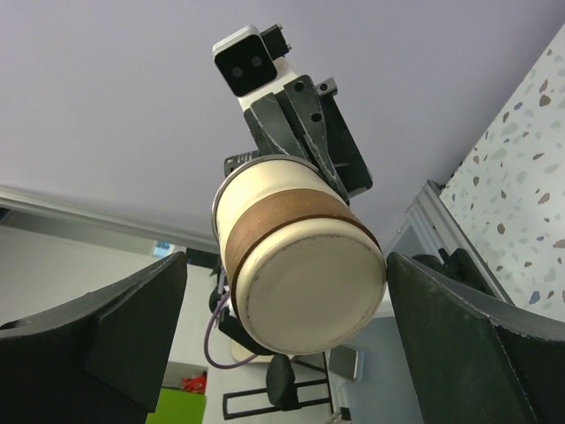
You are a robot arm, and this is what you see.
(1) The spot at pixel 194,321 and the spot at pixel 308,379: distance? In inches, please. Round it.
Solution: It's about 37 in.
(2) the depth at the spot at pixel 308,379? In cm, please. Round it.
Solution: Close to 237 cm.
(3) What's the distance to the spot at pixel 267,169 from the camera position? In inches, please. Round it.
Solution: Its depth is about 7 in.
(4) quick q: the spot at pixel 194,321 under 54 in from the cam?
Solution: no
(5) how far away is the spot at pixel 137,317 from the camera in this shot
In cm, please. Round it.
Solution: Approximately 10 cm.
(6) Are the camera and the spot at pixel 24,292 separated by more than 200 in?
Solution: no
